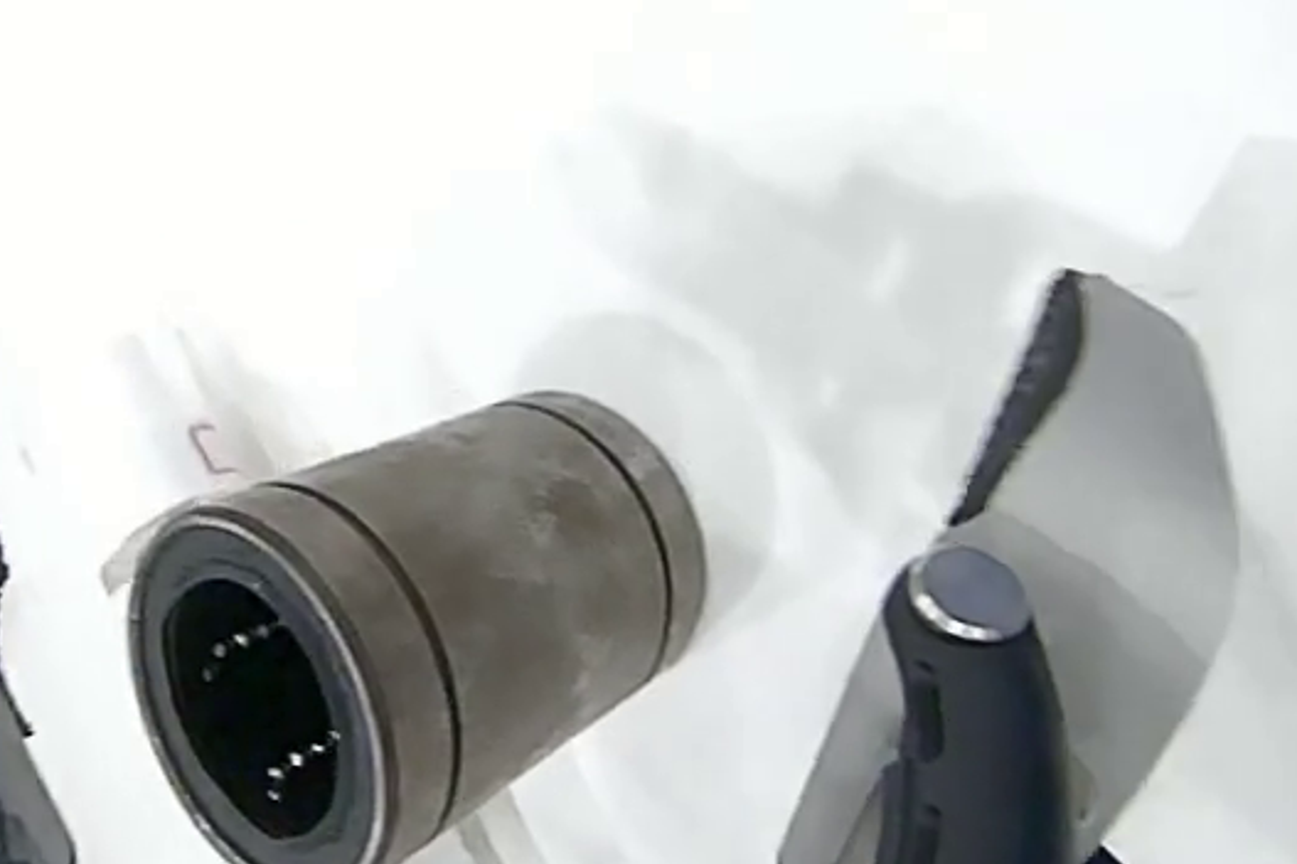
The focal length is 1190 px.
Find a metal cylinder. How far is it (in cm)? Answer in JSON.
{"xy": [367, 638], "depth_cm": 13.8}
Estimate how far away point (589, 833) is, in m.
0.207
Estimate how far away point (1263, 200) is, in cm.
12.5
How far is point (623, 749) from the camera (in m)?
0.199
